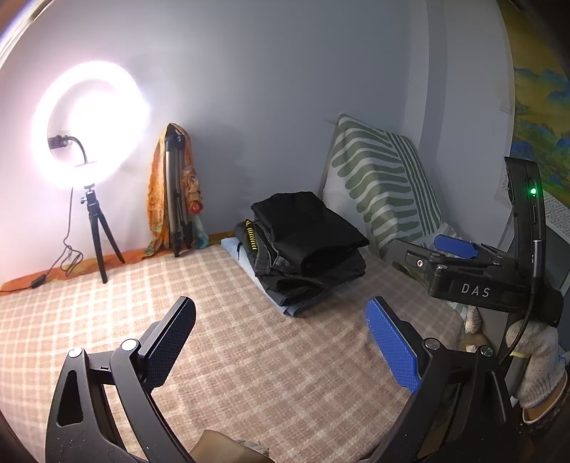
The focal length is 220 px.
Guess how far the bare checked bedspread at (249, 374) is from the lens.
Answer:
28.5 cm
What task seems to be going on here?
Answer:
Probably handling or folding clothes
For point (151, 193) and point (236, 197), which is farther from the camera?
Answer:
point (236, 197)
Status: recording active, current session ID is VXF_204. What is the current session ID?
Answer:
VXF_204
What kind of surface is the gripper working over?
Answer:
It is working over a flat surface covered with a checked, light brown and cream cloth, which looks like a bed.
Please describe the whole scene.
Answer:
A black gripper with two open jaws reaches over a checked cloth, where a pile of dark folded clothes sits on something light blue. A glowing ring light on a small tripod stands at the back left, near a folded black tripod and some orange fabric. On the right, a gloved hand is by another black device marked DAS, with a green-and-white striped cushion or cloth behind it.
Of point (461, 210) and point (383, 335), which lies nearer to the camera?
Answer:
point (383, 335)
